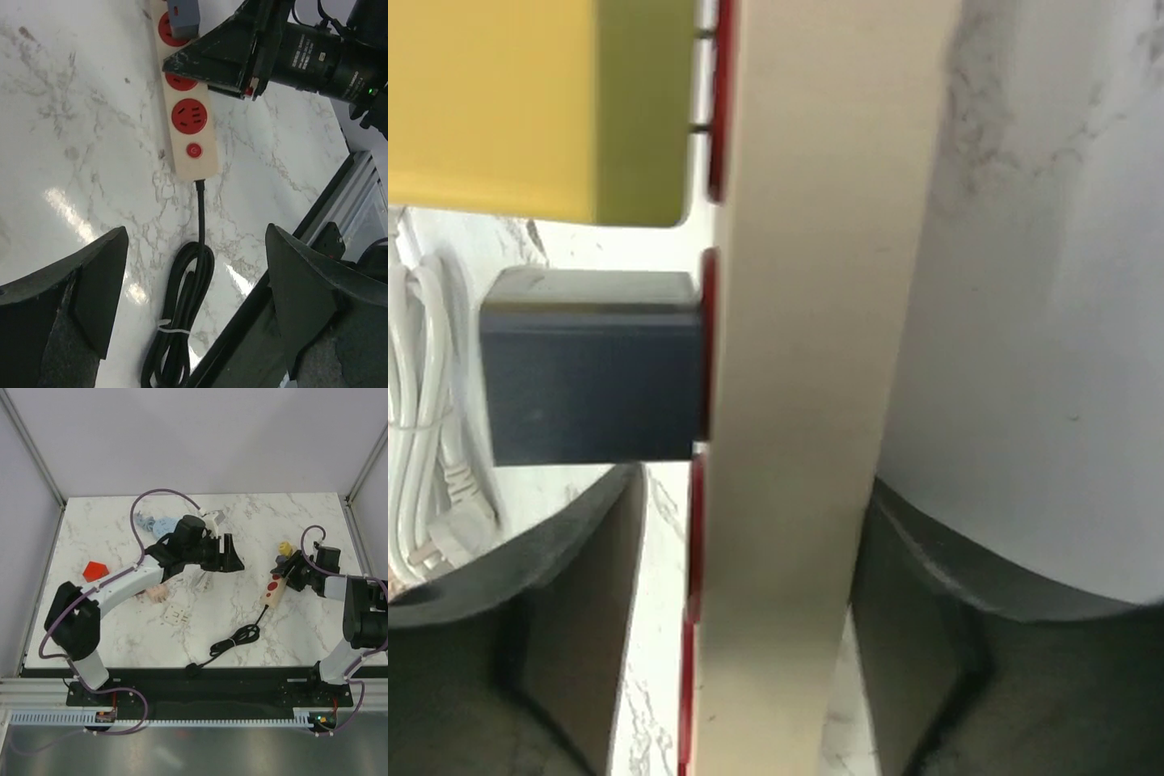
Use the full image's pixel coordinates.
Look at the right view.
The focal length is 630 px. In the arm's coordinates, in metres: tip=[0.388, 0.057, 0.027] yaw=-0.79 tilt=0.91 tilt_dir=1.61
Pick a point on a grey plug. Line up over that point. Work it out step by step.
Grey plug: pixel (590, 364)
Spot straight below the gripper: (796, 452)
Offset right in the picture: about 0.012 m (measured parallel to the ground, though from here the point appears left of the landing spot)
Offset up in the picture: about 0.039 m
Picture right, in the arm's axes = (cos(yaw), sin(yaw)) = (cos(-0.79), sin(-0.79)) = (0.704, -0.710)
Picture up, in the arm's axes = (-sin(yaw), cos(yaw)) = (0.710, 0.704)
Move = offset right * picture right + offset up * picture up = 0.012 * (0.704, -0.710) + 0.039 * (0.710, 0.704) = (0.036, 0.019) m
Target = tip + move = (0.388, 0.057) + (0.036, 0.019) = (0.424, 0.076) m
Length of the move = sqrt(0.036^2 + 0.019^2) = 0.041 m
Lined up before the move (within 0.02 m)? 0.041 >= 0.02, so no
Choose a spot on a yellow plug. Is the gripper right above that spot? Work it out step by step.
Yellow plug: pixel (509, 105)
Spot straight below the gripper: (796, 452)
Offset right in the picture: about 0.009 m (measured parallel to the ground, though from here the point appears left of the landing spot)
Offset up in the picture: about 0.076 m
Picture right, in the arm's axes = (cos(yaw), sin(yaw)) = (cos(-0.79), sin(-0.79)) = (0.704, -0.710)
Picture up, in the arm's axes = (-sin(yaw), cos(yaw)) = (0.710, 0.704)
Move = offset right * picture right + offset up * picture up = 0.009 * (0.704, -0.710) + 0.076 * (0.710, 0.704) = (0.060, 0.047) m
Target = tip + move = (0.388, 0.057) + (0.060, 0.047) = (0.448, 0.104) m
Length of the move = sqrt(0.060^2 + 0.047^2) = 0.076 m
Lined up (within 0.02 m)? 0.076 >= 0.02, so no
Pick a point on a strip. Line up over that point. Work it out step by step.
Strip: pixel (801, 405)
Spot straight below the gripper: (796, 452)
Offset right in the picture: about 0.035 m
Offset up in the picture: about 0.032 m
Picture right, in the arm's axes = (cos(yaw), sin(yaw)) = (cos(-0.79), sin(-0.79)) = (0.704, -0.710)
Picture up, in the arm's axes = (-sin(yaw), cos(yaw)) = (0.710, 0.704)
Move = offset right * picture right + offset up * picture up = 0.035 * (0.704, -0.710) + 0.032 * (0.710, 0.704) = (0.047, -0.002) m
Target = tip + move = (0.388, 0.057) + (0.047, -0.002) = (0.435, 0.055) m
Length of the move = sqrt(0.047^2 + (-0.002)^2) = 0.047 m
Lined up before the move (within 0.02 m)? 0.047 >= 0.02, so no
